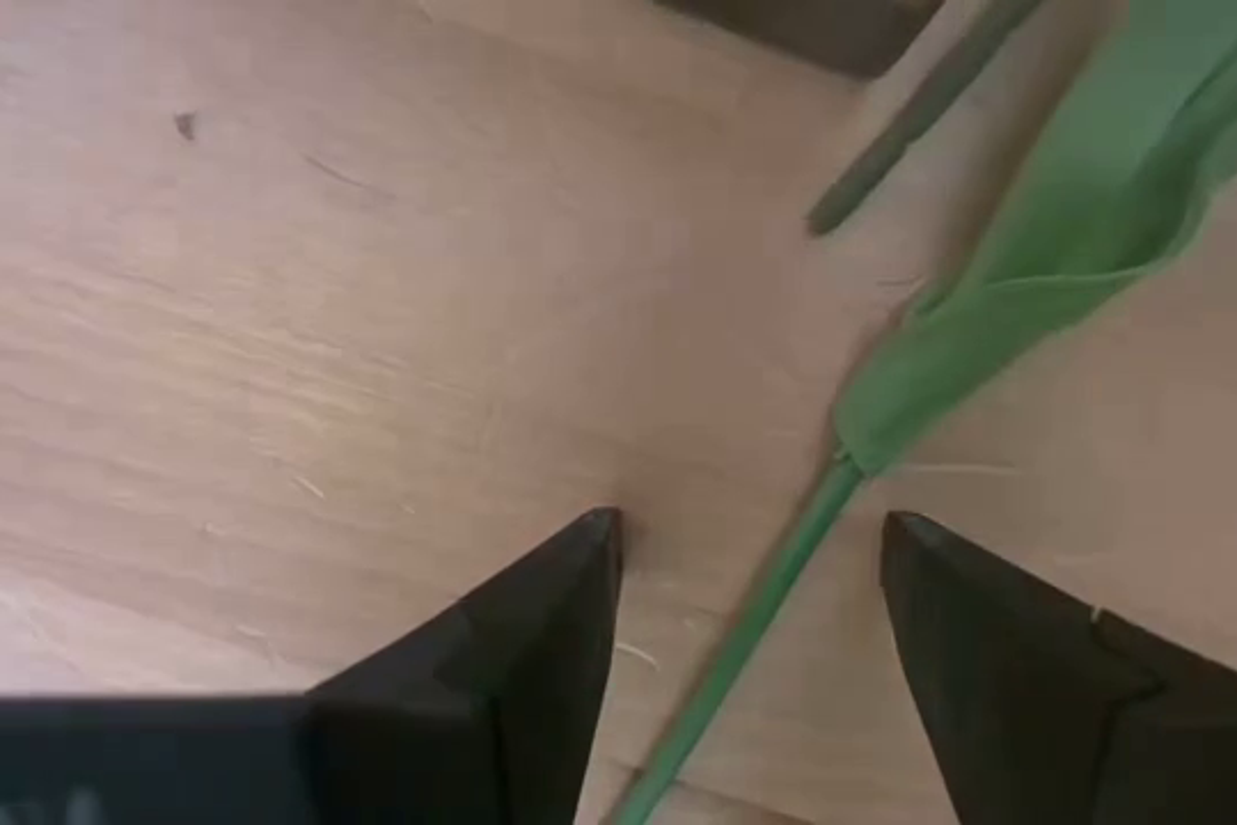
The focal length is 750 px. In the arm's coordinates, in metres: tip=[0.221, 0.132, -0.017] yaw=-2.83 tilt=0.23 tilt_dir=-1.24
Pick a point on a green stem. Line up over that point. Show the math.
Green stem: at (757, 601)
Spot straight below the gripper: (758, 533)
Error right in the image ≈ -0.001 m
Error up in the image ≈ -0.010 m
Image right, in the arm's axes = (cos(yaw), sin(yaw)) = (cos(-2.83), sin(-2.83)) = (-0.952, -0.307)
Image up, in the arm's axes = (-sin(yaw), cos(yaw)) = (0.307, -0.952)
Move = error right × image right + error up × image up = -0.001 × (-0.952, -0.307) + (-0.010) × (0.307, -0.952) = (-0.002, 0.010) m
Goal = tip + move = (0.221, 0.132) + (-0.002, 0.010) = (0.219, 0.142) m
Length of the move = √((-0.002)² + 0.010²) = 0.010 m
Already lined up (within 0.02 m)? 0.010 < 0.02, so yes
